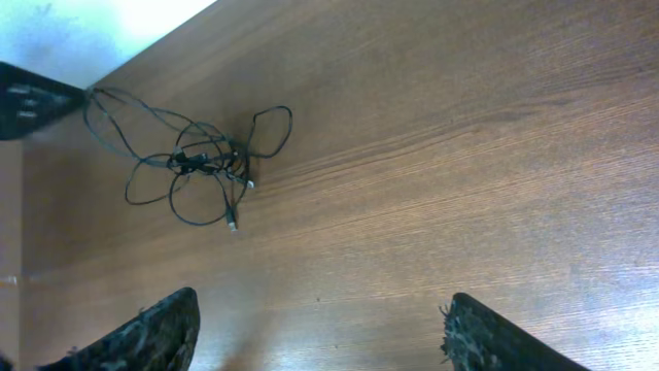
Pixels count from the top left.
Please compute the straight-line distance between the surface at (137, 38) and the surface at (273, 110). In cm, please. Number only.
40.7

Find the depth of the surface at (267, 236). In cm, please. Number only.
53.3

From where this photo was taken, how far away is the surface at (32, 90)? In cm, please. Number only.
30.8

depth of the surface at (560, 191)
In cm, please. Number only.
36.5

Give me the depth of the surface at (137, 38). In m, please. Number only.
0.719

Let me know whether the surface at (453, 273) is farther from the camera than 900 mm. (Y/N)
N

